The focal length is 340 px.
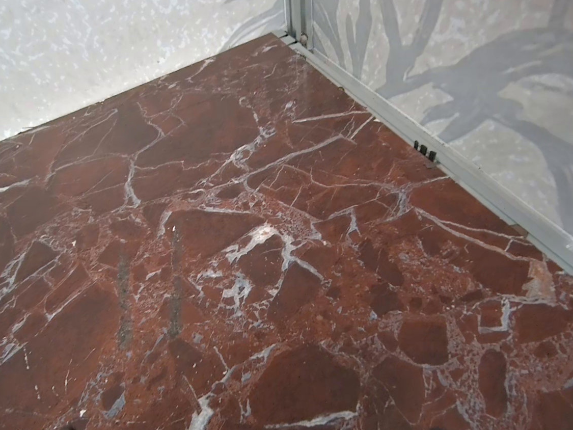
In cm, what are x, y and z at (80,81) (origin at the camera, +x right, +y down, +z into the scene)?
(-30.3, -18.2, 48.9)

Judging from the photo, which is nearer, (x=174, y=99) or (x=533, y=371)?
(x=533, y=371)

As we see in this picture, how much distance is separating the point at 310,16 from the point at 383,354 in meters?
0.511

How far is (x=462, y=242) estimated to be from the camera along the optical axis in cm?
29.0

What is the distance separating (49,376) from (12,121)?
1.315 ft

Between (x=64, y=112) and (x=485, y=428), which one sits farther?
(x=64, y=112)

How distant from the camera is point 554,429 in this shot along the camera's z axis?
0.674 feet

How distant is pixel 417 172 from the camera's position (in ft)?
1.120

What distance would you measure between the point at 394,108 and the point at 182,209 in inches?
12.11

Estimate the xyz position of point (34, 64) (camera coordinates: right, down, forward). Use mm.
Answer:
(-345, -191, 450)

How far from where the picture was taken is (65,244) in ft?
1.037

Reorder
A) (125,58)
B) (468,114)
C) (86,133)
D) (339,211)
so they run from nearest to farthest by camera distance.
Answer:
(339,211), (468,114), (86,133), (125,58)

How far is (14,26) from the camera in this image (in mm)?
420

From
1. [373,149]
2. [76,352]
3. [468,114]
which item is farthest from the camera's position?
[468,114]

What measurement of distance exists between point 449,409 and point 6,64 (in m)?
0.599

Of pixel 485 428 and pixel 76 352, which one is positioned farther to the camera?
pixel 76 352

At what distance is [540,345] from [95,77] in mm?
583

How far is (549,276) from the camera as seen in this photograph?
266 millimetres

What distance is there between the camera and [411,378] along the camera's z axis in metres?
0.226

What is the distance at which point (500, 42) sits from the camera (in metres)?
0.342

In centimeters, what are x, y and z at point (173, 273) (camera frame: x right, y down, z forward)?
(-9.9, 4.8, 28.7)

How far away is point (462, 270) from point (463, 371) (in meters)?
0.073

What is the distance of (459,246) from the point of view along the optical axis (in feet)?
0.943
